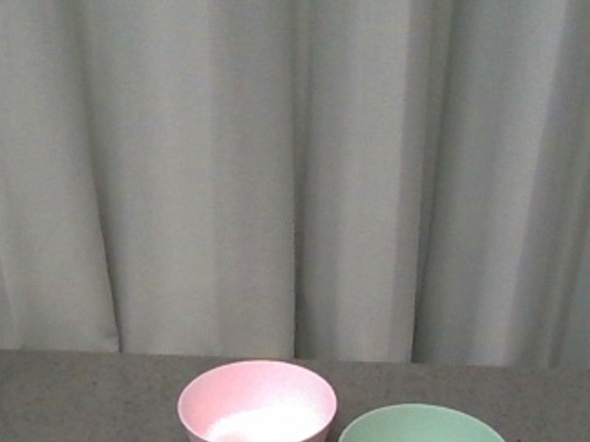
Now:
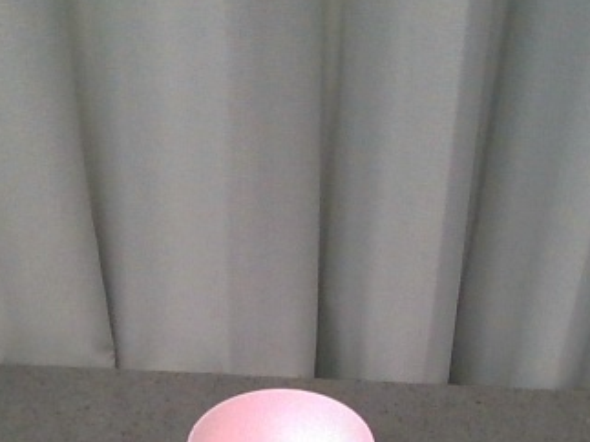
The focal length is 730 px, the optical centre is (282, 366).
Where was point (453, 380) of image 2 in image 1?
[415, 360]
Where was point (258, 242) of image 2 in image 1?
[241, 237]
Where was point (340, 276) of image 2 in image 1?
[314, 269]
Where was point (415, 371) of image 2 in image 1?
[381, 352]
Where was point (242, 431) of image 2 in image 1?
[226, 397]
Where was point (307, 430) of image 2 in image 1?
[283, 395]
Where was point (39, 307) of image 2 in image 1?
[53, 298]
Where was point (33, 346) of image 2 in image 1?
[48, 332]
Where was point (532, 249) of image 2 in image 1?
[479, 242]
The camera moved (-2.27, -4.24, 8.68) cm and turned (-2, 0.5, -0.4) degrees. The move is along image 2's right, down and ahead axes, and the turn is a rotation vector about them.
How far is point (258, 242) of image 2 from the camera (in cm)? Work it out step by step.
Same point in image 1: (241, 237)
Lens distortion: small
Without the rotation = (241, 237) rotated by (2, -0.5, 0.4) degrees = (235, 210)
Disparity in y = 210 - 242 = -32 px
Pixels from centre = 210 - 366 = -156 px
Depth = (focal length · move down - pixels from centre · move ahead) / disparity = (730 · (-4.24) - (-156) · 8.68) / (-32) = (-3095.2 - (-1354.08)) / (-32) = -1741.12 / (-32) = 54.4 cm
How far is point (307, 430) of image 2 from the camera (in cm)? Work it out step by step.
Same point in image 1: (283, 395)
Lens distortion: small
Without the rotation = (283, 395) rotated by (2, -0.5, 0.4) degrees = (277, 369)
Disparity in y = 369 - 430 = -61 px
Pixels from centre = 369 - 366 = 3 px
Depth = (focal length · move down - pixels from centre · move ahead) / disparity = (730 · (-4.24) - 3 · 8.68) / (-61) = (-3095.2 - 26.04) / (-61) = -3121.24 / (-61) = 51.2 cm
